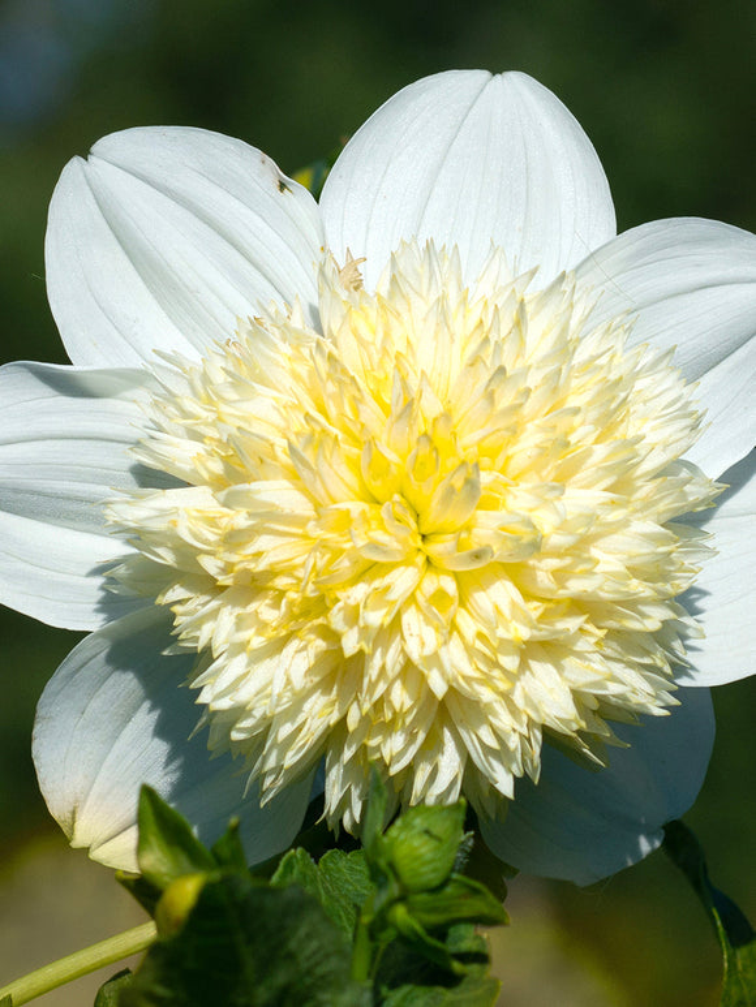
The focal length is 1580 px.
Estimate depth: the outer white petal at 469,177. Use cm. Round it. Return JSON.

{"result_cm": 17}

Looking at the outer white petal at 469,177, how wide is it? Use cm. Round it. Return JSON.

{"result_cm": 3}

